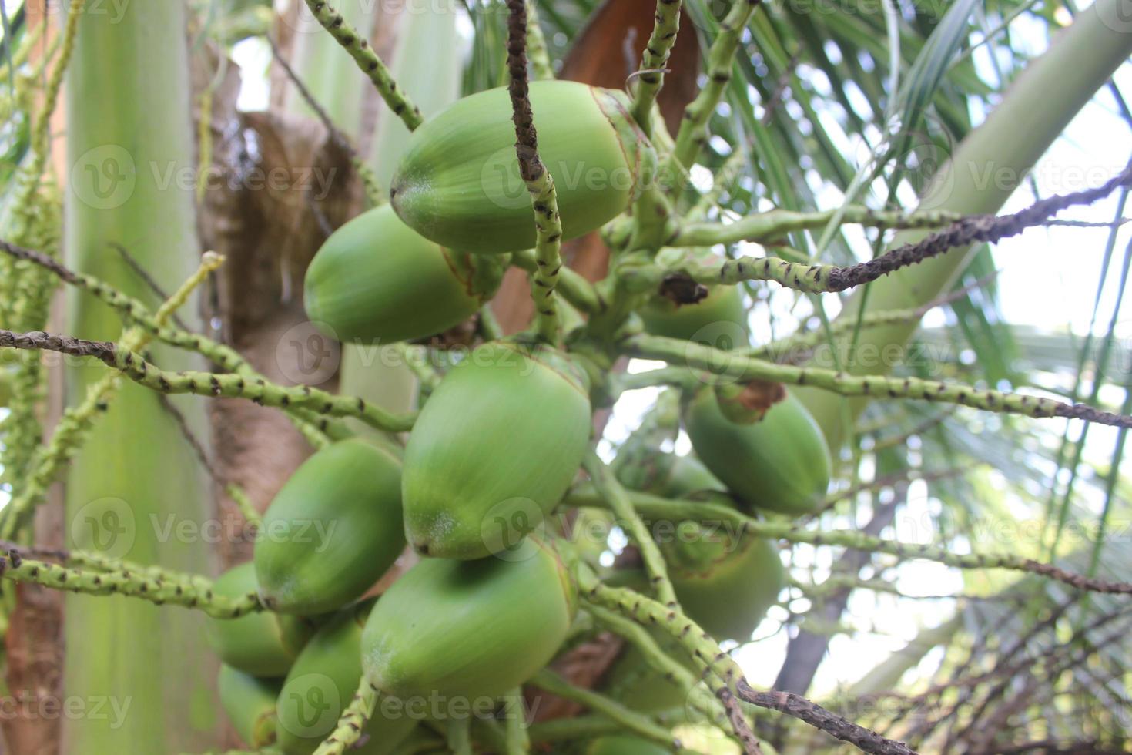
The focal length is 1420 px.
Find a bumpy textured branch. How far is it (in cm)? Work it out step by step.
Position in the image: (802, 223)
Edge pixels: (669, 241), (961, 214)
Size in pixels = sqrt((961 - 669)^2 + (241 - 214)^2) = 293 px
True size ≈ 15.7 cm
Distance from the camera = focal length * true size / size in pixels = 1420 * 15.7 / 293 = 76.1 cm
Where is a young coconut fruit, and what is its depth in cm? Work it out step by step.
Position in the image: (487, 175)
Edge pixels: (390, 195), (648, 140)
Size in pixels = sqrt((648 - 390)^2 + (195 - 140)^2) = 264 px
True size ≈ 12.8 cm
Distance from the camera = focal length * true size / size in pixels = 1420 * 12.8 / 264 = 68.8 cm
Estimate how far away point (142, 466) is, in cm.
87.7
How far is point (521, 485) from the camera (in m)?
0.692
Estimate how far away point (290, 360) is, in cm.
107.6
